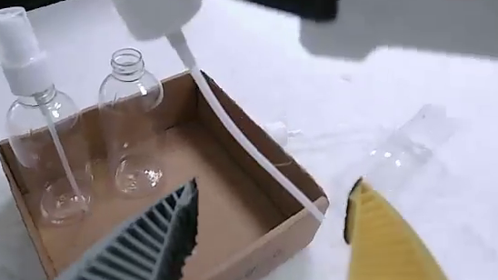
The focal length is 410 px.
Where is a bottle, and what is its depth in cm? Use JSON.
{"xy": [130, 93], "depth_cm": 29.9}
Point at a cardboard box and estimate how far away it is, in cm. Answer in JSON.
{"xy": [253, 225], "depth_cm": 34.5}
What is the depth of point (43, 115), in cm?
26.2
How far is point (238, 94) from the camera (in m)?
0.482
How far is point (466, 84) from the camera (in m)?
0.511
